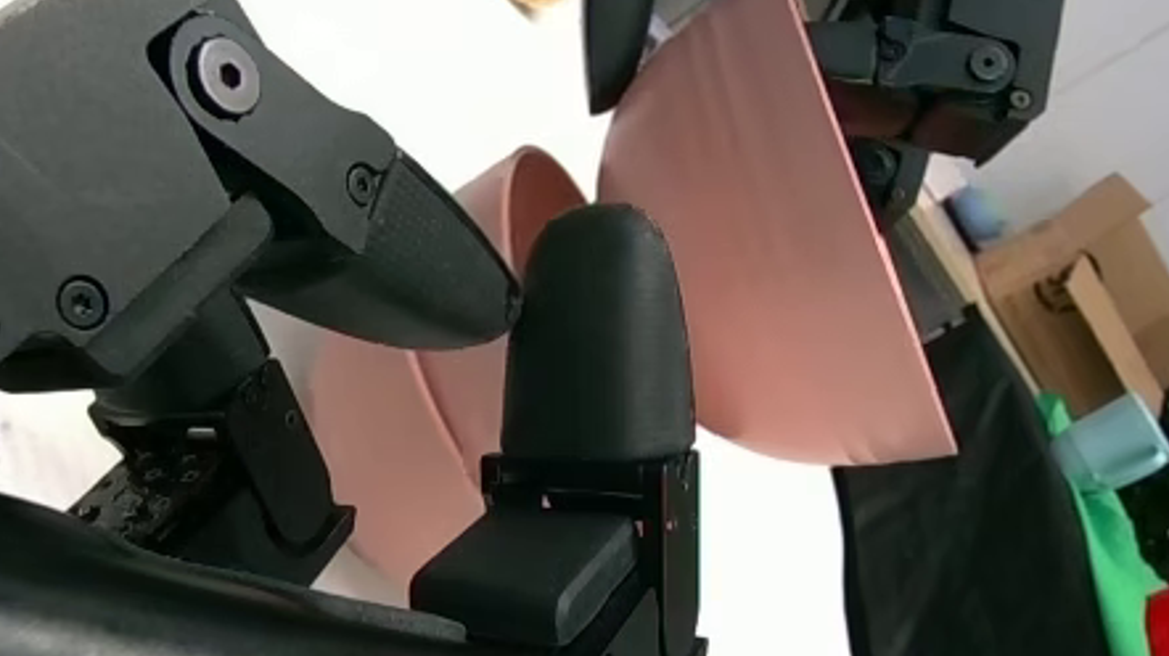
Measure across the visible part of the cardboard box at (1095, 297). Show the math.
Physical span ≈ 40.1 cm
Endpoints: (1050, 221), (1160, 405)
Span in pixels = sqrt((1160 - 1050)^2 + (405 - 221)^2) = 214 px
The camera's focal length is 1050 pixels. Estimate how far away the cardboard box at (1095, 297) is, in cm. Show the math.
Depth = focal length * physical span / span in pixels = 1050 * 40.1 / 214 = 196.8 cm
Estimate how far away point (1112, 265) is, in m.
1.952
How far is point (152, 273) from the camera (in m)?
0.079
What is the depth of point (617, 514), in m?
0.120
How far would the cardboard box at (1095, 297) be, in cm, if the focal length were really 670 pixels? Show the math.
Depth = focal length * physical span / span in pixels = 670 * 40.1 / 214 = 125.5 cm
